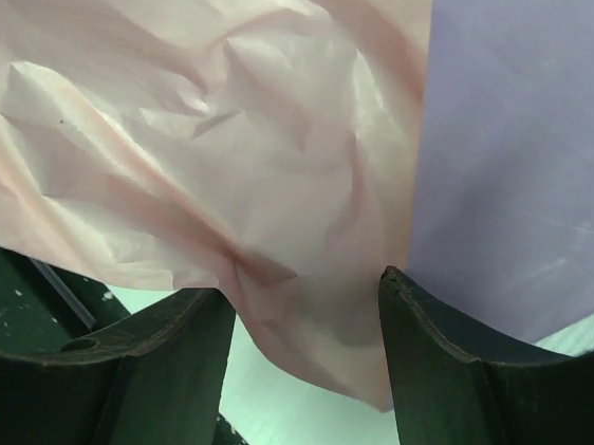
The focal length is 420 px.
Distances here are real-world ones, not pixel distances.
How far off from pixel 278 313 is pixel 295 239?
3.0cm

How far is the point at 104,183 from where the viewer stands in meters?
0.157

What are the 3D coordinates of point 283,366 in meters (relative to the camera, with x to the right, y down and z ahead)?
(-0.005, 0.056, 0.162)

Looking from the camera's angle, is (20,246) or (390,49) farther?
(20,246)

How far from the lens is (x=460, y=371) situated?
0.067m

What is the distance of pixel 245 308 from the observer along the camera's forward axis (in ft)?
0.506

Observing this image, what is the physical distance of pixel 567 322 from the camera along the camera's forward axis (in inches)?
5.34

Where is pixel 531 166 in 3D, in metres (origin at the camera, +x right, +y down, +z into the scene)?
(0.080, -0.019, 0.138)

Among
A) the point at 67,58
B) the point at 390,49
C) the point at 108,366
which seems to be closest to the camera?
the point at 108,366

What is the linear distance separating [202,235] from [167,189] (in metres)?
0.021

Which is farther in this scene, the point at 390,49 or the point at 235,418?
the point at 235,418

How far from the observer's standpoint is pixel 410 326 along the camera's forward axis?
100mm

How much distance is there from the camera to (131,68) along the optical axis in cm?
16.1

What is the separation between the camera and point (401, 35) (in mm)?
143

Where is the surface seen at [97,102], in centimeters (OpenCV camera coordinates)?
(-7.6, -4.6, 16.0)

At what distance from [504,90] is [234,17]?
0.100m

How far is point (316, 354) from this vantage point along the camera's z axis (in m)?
0.158

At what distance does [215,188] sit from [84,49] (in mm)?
79

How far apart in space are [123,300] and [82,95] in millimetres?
103

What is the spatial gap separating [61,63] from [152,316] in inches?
4.89

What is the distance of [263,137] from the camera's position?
0.492 ft

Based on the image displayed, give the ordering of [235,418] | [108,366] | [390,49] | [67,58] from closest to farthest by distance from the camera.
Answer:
[108,366], [390,49], [67,58], [235,418]

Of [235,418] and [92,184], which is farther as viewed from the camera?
[235,418]
